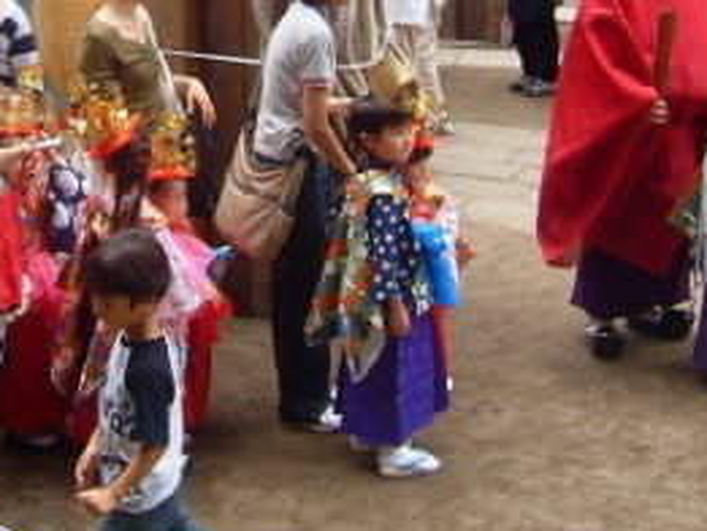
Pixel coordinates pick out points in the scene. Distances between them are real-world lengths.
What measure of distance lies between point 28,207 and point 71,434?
27.5 inches

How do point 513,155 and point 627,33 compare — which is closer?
point 627,33

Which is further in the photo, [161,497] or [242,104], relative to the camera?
[242,104]

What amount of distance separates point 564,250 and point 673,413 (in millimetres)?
713

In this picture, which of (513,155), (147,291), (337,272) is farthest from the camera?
(513,155)

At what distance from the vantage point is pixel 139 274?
372 centimetres

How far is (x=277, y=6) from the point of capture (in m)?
5.98

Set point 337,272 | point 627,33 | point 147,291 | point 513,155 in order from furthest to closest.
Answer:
1. point 513,155
2. point 627,33
3. point 337,272
4. point 147,291

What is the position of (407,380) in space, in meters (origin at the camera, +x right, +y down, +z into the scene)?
(0.16, 0.34, 5.08)

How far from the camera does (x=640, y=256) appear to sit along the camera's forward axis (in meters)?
6.14

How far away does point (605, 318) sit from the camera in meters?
6.21

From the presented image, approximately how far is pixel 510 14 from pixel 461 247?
489 cm

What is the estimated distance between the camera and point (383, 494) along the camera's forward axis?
16.6 feet

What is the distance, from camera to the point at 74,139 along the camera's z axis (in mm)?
5216

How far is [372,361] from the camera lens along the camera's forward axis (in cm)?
503

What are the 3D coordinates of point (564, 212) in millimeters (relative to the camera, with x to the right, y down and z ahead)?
(742, -189, 6114)

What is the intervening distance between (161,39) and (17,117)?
1.24 meters

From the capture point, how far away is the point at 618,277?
20.3ft

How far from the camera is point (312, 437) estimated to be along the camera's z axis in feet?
17.8

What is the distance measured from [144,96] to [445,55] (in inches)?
235

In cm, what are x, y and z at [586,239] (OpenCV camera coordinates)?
(82, -9, 618)

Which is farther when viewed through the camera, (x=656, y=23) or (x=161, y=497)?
(x=656, y=23)

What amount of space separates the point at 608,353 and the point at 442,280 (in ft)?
4.40
